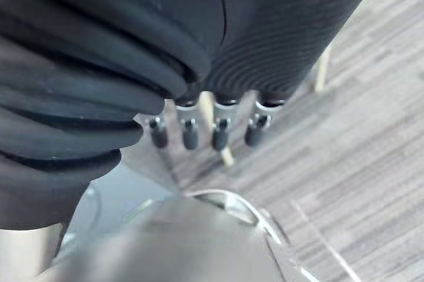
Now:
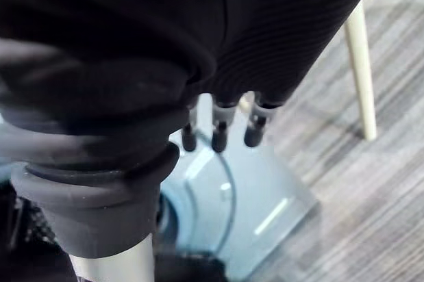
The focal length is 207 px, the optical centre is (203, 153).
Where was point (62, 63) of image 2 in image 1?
on the gripper
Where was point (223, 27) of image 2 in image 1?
on the gripper
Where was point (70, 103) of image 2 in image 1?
on the gripper
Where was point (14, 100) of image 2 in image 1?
on the gripper
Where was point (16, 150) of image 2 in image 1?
out of view
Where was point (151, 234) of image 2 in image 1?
on the gripper
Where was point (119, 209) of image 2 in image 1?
on the gripper
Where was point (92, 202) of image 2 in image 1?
on the gripper
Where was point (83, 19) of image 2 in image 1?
on the gripper
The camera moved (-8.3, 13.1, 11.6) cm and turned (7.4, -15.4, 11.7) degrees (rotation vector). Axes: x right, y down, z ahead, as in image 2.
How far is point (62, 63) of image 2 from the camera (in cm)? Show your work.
Match in image 1: it moves with the camera, so can't triangulate
Depth ≈ 4.5 cm
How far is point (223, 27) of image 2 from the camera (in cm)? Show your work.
Match in image 1: it moves with the camera, so can't triangulate
Depth ≈ 6.1 cm
